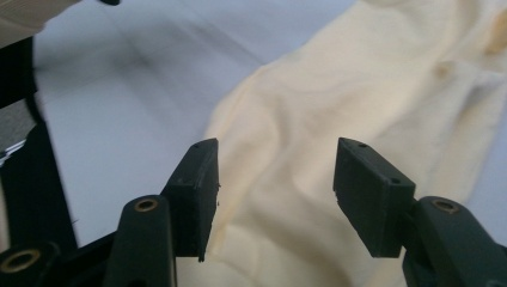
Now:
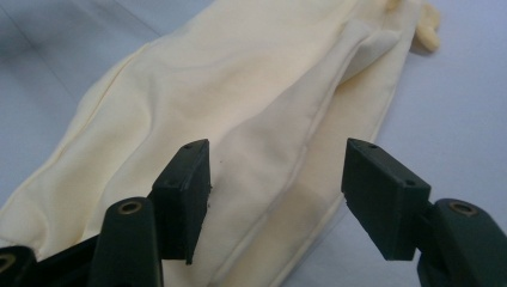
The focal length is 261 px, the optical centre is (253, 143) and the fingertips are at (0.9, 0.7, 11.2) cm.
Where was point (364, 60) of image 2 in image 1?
[473, 98]
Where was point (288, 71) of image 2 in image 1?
[390, 102]
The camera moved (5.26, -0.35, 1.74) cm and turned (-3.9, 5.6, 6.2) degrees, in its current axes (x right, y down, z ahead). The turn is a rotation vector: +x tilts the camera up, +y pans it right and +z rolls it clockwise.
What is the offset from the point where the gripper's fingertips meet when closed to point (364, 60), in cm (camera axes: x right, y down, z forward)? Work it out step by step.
In image 1: (473, 98)
Lens distortion: small
Corrected for the turn = (473, 98) rotated by (3.9, -5.6, -6.2) degrees = (429, 62)
Disparity in x = 429 - 364 = 65 px
Pixels from centre = 429 - 253 = 176 px
Depth = (focal length * move right - pixels from centre * move ahead) / disparity = (261 * 5.26 - 176 * 1.74) / 65 = (1372.86 - 306.24) / 65 = 1066.62 / 65 = 16.4 cm
Right of the camera = (x - centre x) * depth / focal length = (364 - 253) * 16.4 / 261 = 7.0 cm
Down from the camera = (y - centre y) * depth / focal length = (60 - 143) * 16.4 / 261 = -5.2 cm
From the fingertips = (right, down, depth) - fingertips = (7.0, -5.2, 16.4) - (0.9, 0.7, 11.2) = (6.1, -5.9, 5.2) cm
Between the fingers? no
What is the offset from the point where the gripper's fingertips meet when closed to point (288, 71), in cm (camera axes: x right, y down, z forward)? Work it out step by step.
In image 1: (390, 102)
Lens distortion: small
Corrected for the turn = (390, 102) rotated by (3.9, -5.6, -6.2) degrees = (355, 73)
Disparity in x = 355 - 288 = 67 px
Pixels from centre = 355 - 253 = 102 px
Depth = (focal length * move right - pixels from centre * move ahead) / disparity = (261 * 5.26 - 102 * 1.74) / 67 = (1372.86 - 177.48) / 67 = 1195.38 / 67 = 17.8 cm
Right of the camera = (x - centre x) * depth / focal length = (288 - 253) * 17.8 / 261 = 2.4 cm
Down from the camera = (y - centre y) * depth / focal length = (71 - 143) * 17.8 / 261 = -4.9 cm
From the fingertips = (right, down, depth) - fingertips = (2.4, -4.9, 17.8) - (0.9, 0.7, 11.2) = (1.5, -5.6, 6.6) cm
Between the fingers? no
